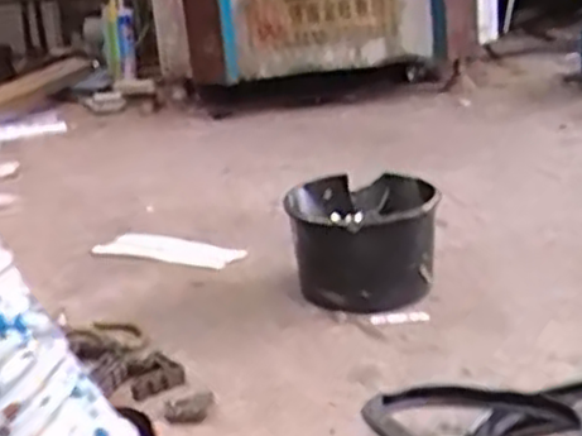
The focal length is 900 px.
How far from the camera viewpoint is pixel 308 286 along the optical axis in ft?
3.579

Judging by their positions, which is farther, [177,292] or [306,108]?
[306,108]

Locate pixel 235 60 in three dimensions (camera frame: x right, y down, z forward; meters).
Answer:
(-0.134, -0.382, 2.168)

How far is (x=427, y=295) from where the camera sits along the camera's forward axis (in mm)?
1098

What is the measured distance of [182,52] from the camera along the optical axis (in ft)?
7.475

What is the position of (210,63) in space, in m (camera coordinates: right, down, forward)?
(-0.195, -0.372, 2.162)

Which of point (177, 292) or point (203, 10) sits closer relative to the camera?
point (177, 292)

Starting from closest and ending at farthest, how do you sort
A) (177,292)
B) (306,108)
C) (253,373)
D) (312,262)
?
(253,373) → (312,262) → (177,292) → (306,108)

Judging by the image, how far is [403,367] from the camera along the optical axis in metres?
0.954

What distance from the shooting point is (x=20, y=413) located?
0.236 m

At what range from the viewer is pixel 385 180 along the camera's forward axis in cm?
118.7

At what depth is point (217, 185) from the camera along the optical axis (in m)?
1.648

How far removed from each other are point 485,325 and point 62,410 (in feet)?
2.685

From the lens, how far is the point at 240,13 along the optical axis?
7.308 feet

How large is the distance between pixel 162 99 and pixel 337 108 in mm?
488

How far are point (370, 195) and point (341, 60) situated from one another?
1.141m

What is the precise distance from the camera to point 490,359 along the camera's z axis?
3.104ft

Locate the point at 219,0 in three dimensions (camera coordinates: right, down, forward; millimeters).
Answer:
(-166, -504, 2069)

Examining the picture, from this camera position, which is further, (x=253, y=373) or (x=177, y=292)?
(x=177, y=292)

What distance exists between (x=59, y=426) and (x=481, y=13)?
2.770m

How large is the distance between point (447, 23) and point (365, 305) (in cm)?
170.0

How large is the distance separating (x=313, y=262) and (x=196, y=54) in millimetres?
1239

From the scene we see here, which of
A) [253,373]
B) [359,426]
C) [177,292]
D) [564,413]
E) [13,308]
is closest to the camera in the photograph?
[13,308]
